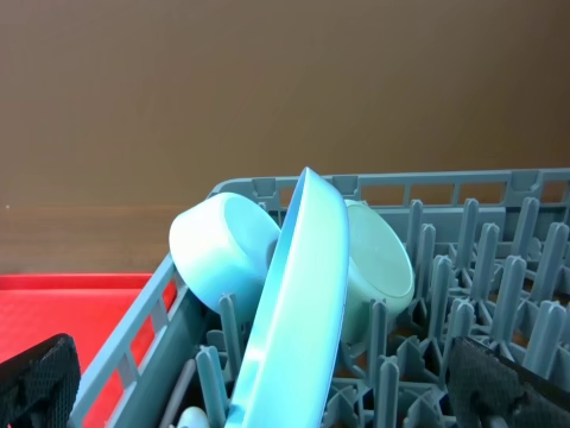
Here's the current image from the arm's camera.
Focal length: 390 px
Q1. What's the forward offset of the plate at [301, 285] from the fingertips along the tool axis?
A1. 2.4 cm

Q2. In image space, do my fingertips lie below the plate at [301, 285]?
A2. yes

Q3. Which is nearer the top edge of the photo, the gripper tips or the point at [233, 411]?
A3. the gripper tips

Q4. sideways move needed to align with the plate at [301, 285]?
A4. 1.1 cm to the right

